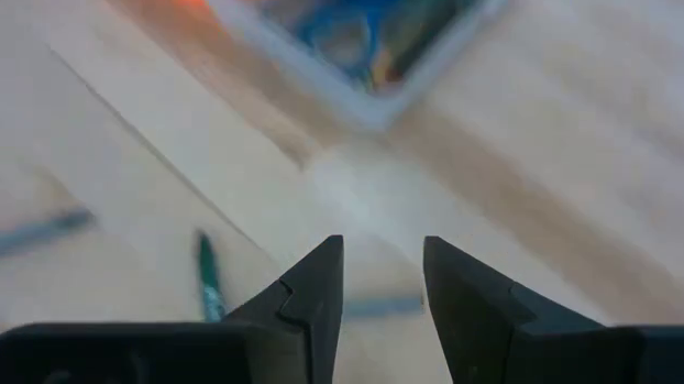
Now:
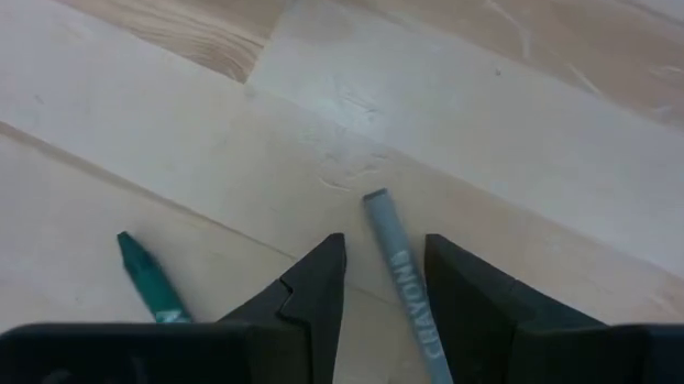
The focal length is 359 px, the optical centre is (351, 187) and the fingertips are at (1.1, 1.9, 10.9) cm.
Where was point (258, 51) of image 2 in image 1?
[315, 152]
